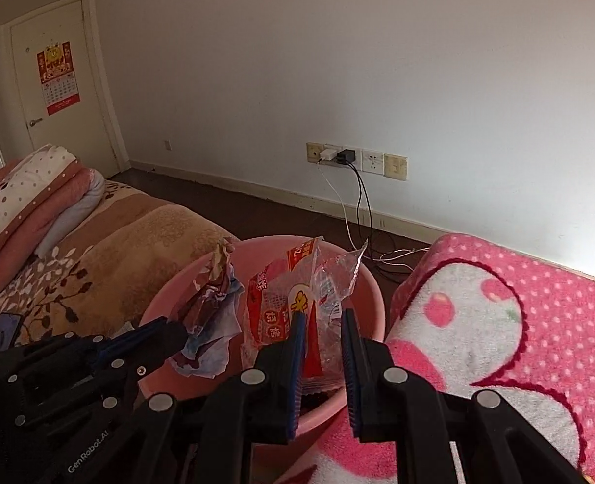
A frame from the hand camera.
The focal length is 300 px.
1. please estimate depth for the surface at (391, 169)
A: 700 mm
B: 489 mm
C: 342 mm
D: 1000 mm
D: 1000 mm
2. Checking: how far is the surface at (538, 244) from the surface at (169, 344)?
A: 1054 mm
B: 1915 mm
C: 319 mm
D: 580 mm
A: 1054 mm
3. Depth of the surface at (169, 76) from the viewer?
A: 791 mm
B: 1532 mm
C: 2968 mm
B: 1532 mm
